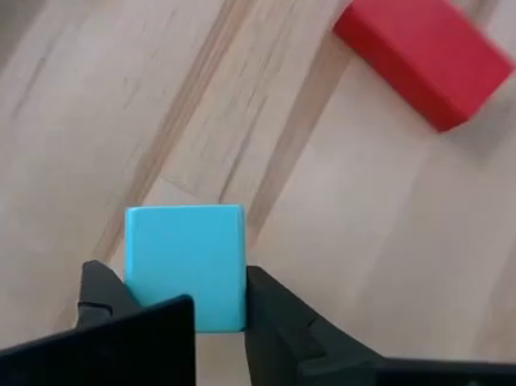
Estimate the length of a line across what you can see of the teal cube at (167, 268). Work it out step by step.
Actual size ≈ 2.9 cm
Edges: (124, 268), (244, 268)
Apparent size = 244 - 124 = 120 px
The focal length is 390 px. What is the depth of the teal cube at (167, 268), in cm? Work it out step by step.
Depth = focal length · actual size / apparent size = 390 · 2.9 / 120 = 9.4 cm
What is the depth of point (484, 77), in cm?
13.8
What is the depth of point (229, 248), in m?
0.093
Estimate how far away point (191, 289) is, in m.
0.092
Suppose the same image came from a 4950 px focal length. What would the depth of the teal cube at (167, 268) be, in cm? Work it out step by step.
Depth = focal length · actual size / apparent size = 4950 · 2.9 / 120 = 119.6 cm
